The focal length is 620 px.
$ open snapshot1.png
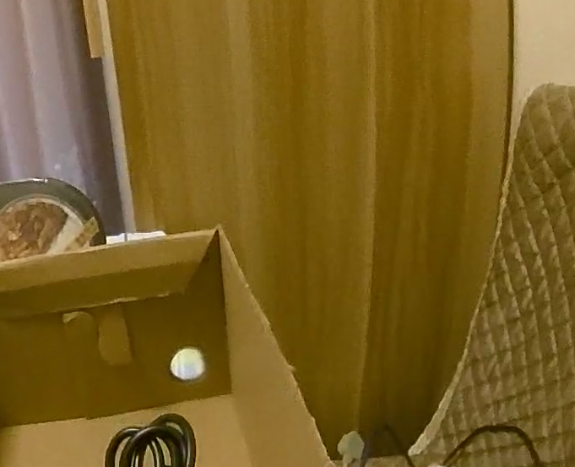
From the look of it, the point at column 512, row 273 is 73.4 centimetres from the camera.
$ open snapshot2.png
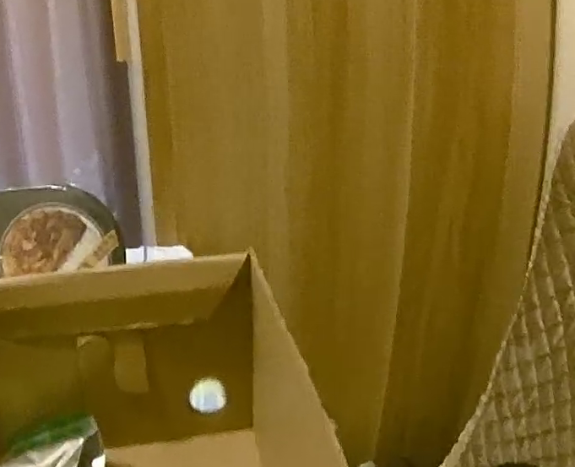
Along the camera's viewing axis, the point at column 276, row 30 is 65.6 centimetres out.
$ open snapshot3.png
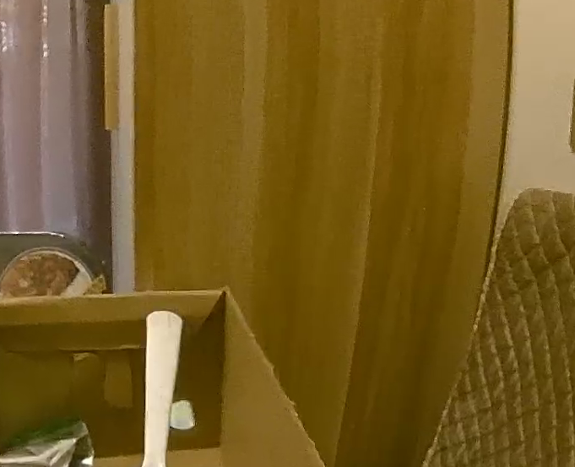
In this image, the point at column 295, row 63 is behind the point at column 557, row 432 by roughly 12.7 centimetres.
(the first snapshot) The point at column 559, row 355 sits 64.6 centimetres from the camera.
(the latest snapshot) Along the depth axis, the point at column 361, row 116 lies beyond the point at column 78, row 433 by 40.0 centimetres.
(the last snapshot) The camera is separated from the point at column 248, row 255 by 79.4 centimetres.
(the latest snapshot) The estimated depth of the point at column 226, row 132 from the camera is 74.9 centimetres.
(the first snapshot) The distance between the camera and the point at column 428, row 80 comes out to 77.6 centimetres.
